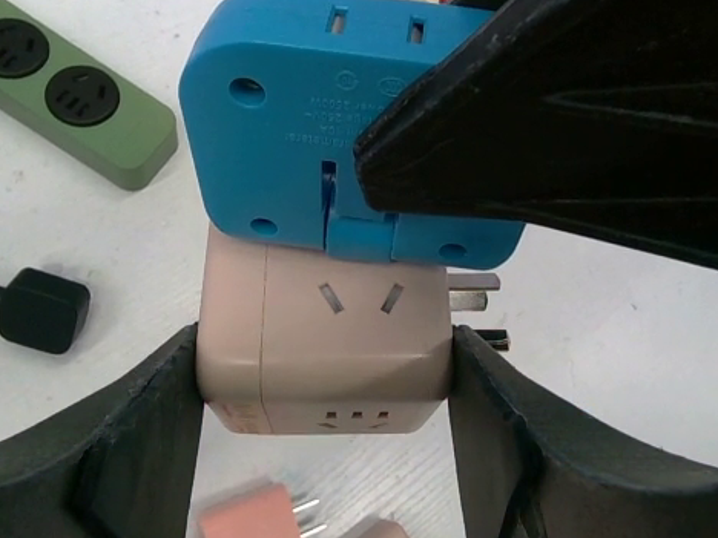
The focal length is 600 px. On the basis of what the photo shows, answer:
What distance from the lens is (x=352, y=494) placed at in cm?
32.6

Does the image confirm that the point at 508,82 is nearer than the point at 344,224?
Yes

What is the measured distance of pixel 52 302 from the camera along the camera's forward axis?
0.27 m

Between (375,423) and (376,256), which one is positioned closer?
(376,256)

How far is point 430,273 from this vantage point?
0.14m

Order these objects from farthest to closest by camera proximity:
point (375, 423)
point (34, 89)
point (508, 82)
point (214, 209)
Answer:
point (34, 89) > point (375, 423) > point (214, 209) > point (508, 82)

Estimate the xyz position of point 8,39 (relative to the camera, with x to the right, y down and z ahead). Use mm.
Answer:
(-185, -121, 308)

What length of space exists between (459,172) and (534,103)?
18 mm

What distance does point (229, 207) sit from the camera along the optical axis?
0.12m

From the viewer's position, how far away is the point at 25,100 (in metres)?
0.30

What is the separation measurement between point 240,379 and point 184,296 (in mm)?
212

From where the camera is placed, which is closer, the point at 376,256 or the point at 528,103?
the point at 528,103

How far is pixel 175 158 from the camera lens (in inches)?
13.69

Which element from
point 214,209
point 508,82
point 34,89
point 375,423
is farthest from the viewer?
point 34,89

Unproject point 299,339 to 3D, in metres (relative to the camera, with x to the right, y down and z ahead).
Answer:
(-0.013, 0.015, 0.129)

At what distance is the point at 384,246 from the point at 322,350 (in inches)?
1.03

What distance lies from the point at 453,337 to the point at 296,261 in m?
0.04

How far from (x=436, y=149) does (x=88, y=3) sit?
35.4 cm

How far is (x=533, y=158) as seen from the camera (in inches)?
3.38

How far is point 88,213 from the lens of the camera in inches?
12.83

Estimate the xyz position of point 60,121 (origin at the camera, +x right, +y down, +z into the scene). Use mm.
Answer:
(-155, -77, 307)

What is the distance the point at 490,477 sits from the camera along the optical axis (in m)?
0.10

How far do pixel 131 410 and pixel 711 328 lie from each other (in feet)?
1.43
